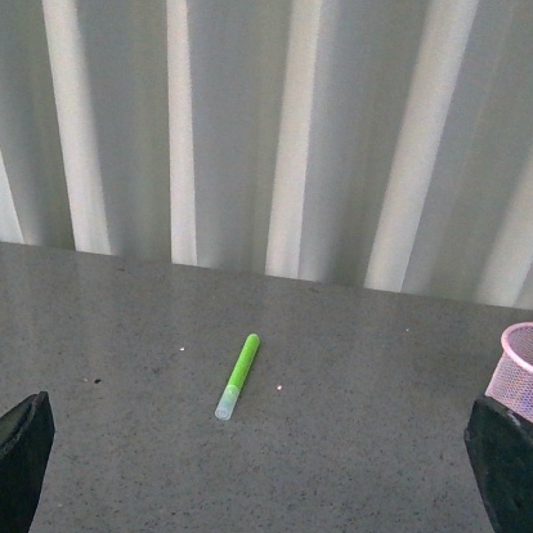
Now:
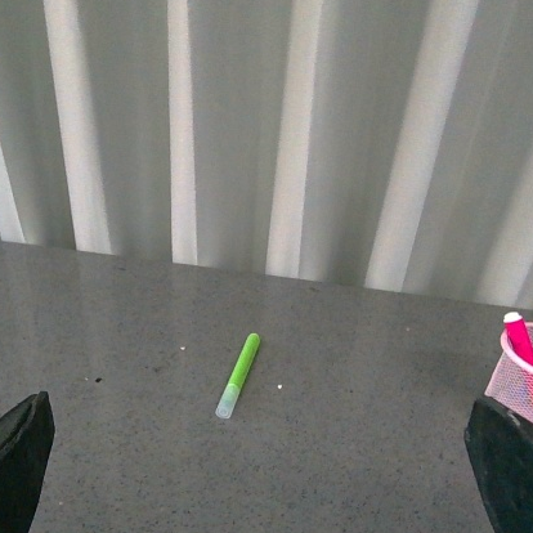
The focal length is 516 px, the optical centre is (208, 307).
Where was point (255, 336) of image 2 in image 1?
[255, 337]
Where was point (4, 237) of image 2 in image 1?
[3, 238]
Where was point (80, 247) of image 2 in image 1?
[79, 248]
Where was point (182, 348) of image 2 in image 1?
[181, 349]
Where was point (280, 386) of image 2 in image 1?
[279, 387]
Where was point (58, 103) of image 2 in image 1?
[57, 104]
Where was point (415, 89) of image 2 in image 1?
[414, 89]
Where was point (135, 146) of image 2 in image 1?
[134, 146]
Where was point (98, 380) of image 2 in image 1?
[97, 381]
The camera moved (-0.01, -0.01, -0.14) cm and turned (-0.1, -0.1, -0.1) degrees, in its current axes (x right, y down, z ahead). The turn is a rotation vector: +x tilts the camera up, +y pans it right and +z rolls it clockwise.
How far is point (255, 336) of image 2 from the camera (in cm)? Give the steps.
Match in image 1: (255, 337)
Lens distortion: small
With the camera's turn undone = (255, 337) rotated by (0.1, 0.1, 0.1) degrees = (256, 336)
Disparity in x = 256 − 255 = 1 px, too small to triangulate
Depth by eye ≈ 59.3 cm
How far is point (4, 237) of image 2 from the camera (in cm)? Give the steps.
Match in image 1: (3, 238)
Lens distortion: small
With the camera's turn undone = (3, 238) rotated by (0.1, 0.1, 0.1) degrees = (4, 237)
Disparity in x = 4 − 4 = 0 px, too small to triangulate
Depth by eye ≈ 82.7 cm
